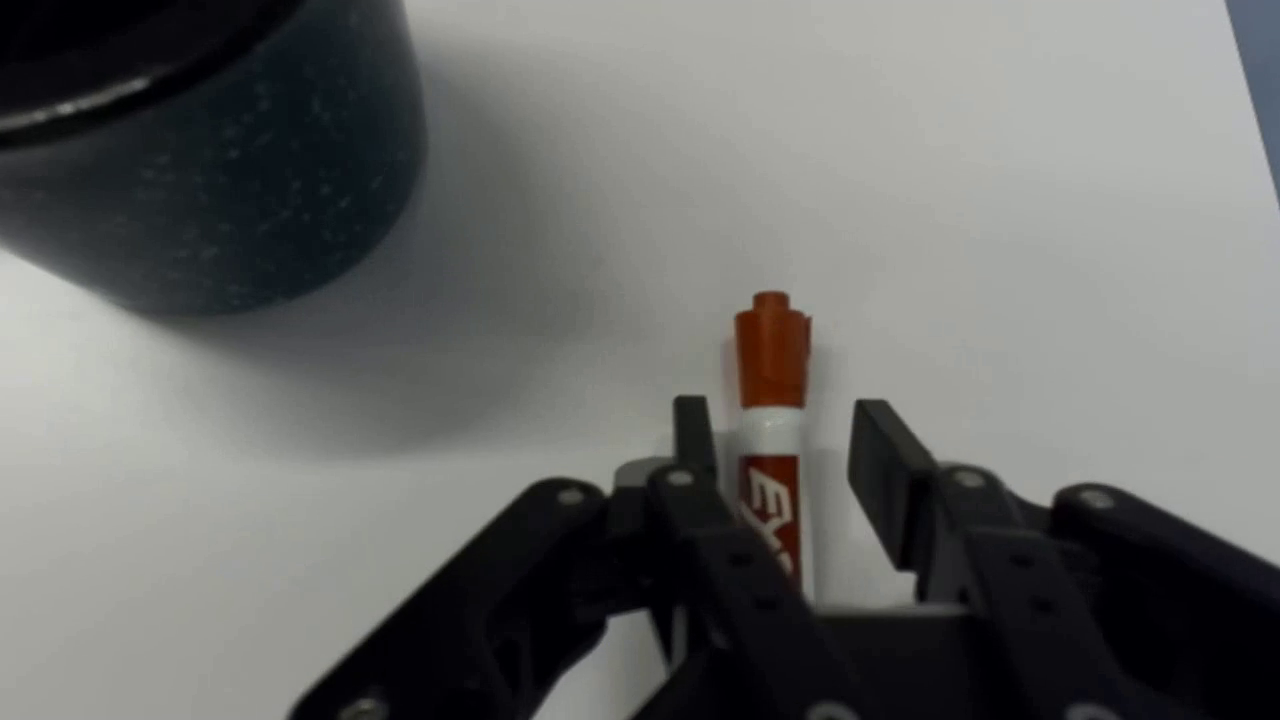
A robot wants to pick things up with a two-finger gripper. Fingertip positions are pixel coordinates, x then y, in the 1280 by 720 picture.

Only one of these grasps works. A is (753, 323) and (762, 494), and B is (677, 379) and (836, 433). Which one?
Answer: B

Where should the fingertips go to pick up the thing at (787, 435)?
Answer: [[686, 423], [840, 422]]

